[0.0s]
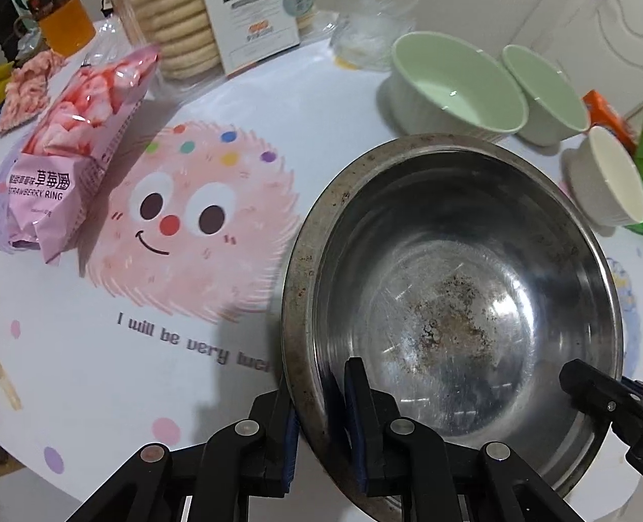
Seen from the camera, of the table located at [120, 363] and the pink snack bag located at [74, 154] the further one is the table.
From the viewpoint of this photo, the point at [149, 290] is 188 millimeters away.
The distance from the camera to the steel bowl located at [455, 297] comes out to 164 millimeters.
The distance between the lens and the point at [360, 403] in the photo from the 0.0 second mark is 84 millimeters.
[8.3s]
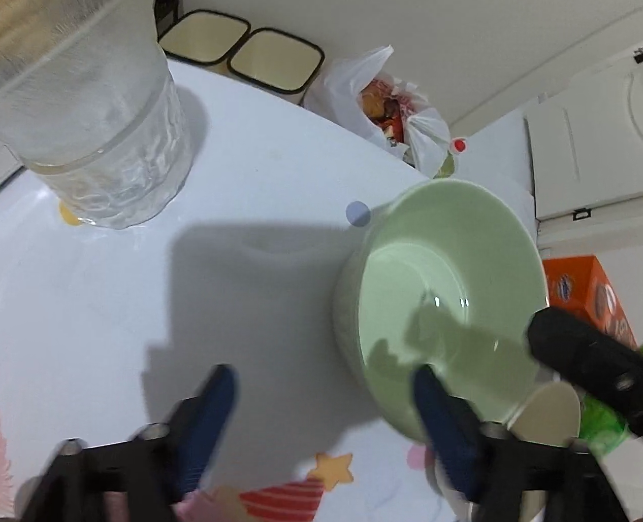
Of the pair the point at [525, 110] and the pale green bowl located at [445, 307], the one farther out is the point at [525, 110].
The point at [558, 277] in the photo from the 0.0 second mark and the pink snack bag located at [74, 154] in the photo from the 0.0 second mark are 310 millimeters apart.
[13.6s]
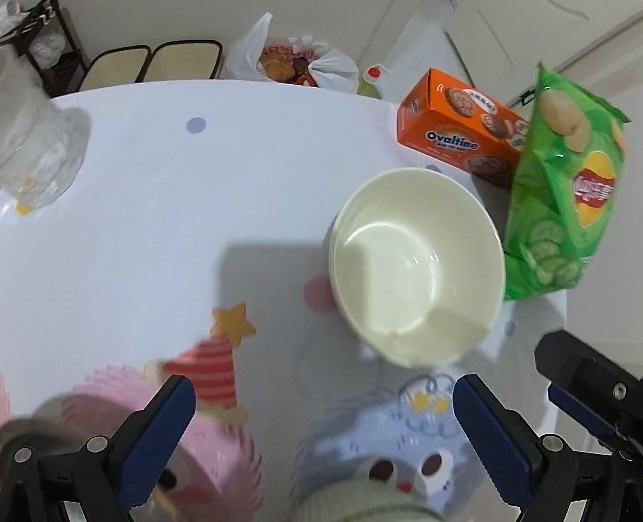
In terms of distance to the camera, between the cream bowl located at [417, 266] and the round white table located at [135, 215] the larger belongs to the cream bowl.
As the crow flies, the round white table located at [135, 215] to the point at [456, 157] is 246 millimeters.
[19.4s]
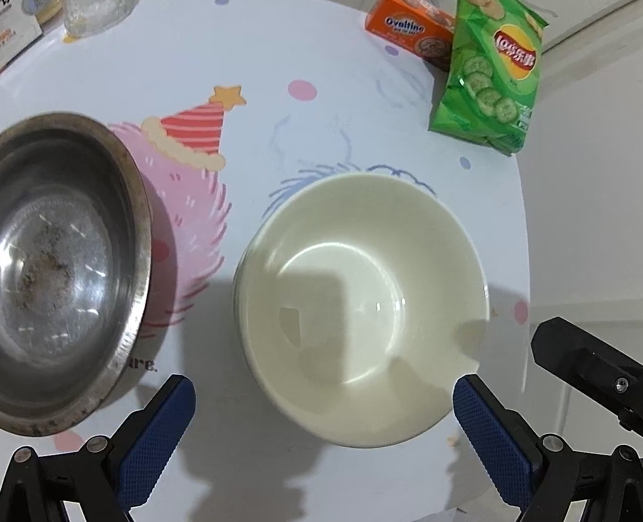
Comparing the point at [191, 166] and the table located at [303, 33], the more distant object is the table located at [303, 33].
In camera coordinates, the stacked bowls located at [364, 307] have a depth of 161 millimeters.
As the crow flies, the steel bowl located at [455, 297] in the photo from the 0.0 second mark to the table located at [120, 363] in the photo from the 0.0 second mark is 220 millimeters.
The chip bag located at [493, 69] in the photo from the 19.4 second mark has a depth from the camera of 214 millimeters.
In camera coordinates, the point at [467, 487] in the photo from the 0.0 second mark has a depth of 58 millimeters.
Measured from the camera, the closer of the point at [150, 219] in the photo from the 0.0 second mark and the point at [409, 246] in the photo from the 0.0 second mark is the point at [409, 246] in the photo from the 0.0 second mark.
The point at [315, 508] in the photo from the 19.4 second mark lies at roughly 177 millimeters from the camera.
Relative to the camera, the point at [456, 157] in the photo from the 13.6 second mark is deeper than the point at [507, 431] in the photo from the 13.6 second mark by 166 millimeters.
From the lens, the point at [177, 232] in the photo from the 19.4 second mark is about 184 millimeters away.
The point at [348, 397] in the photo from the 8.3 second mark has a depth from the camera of 149 millimeters.
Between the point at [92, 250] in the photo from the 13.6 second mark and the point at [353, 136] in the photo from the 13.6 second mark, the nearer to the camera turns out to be the point at [92, 250] in the photo from the 13.6 second mark.
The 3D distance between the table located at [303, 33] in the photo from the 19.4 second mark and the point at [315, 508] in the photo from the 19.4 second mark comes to 413 millimeters.
